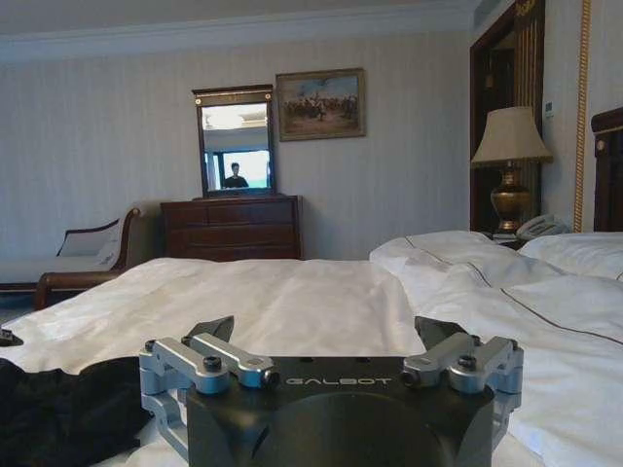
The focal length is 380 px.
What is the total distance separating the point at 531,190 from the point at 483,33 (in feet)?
5.022

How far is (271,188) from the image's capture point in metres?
3.560

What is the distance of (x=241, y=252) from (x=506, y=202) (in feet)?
6.569

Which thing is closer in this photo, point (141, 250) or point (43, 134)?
point (141, 250)

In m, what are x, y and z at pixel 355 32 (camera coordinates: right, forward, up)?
(0.438, 3.406, 1.824)

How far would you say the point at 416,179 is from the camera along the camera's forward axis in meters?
3.520

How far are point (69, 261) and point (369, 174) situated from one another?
2.770 metres

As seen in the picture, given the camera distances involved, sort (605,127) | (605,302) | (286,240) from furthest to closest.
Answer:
(286,240) → (605,127) → (605,302)

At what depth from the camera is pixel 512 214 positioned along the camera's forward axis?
7.311ft

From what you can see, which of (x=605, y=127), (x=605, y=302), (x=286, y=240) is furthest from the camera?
(x=286, y=240)

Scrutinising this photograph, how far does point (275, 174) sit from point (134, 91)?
5.078ft

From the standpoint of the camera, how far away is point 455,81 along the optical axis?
3.403 m

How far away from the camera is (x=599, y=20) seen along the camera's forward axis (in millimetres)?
1793

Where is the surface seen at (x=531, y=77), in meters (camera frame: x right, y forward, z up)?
(1.385, 2.326, 0.974)

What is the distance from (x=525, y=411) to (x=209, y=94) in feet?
11.794

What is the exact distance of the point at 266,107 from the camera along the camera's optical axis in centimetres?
349.7

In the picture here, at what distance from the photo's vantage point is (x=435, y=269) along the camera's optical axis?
39.36 inches

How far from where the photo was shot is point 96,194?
371.4 centimetres

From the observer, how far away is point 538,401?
0.428 meters

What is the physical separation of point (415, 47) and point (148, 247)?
2.957 metres

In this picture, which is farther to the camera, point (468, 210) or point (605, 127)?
point (468, 210)

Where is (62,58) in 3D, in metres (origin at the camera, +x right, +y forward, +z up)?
(-2.313, 3.578, 1.674)
